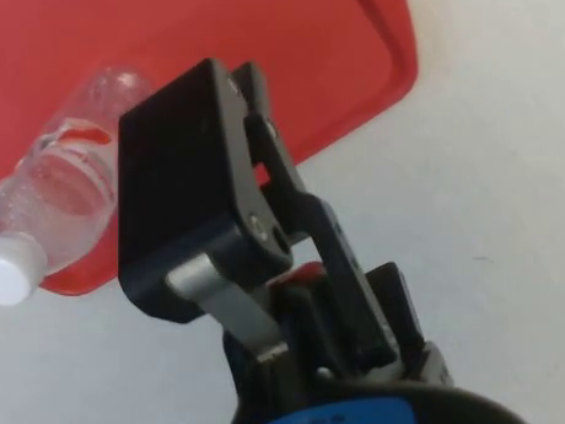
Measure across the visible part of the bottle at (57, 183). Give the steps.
Real span: about 6.1 cm
Edges: (24, 155), (107, 224)
Span in the image = sqrt((107 - 24)^2 + (224 - 155)^2) = 108 px
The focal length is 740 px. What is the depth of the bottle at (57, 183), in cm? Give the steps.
Distance from the camera = focal length * real span / span in the image = 740 * 6.1 / 108 = 41.8 cm
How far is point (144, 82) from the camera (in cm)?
52.9
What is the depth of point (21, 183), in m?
0.393
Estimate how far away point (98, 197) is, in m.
0.411
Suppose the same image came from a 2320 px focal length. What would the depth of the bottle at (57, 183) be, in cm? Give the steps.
Distance from the camera = focal length * real span / span in the image = 2320 * 6.1 / 108 = 131.0 cm
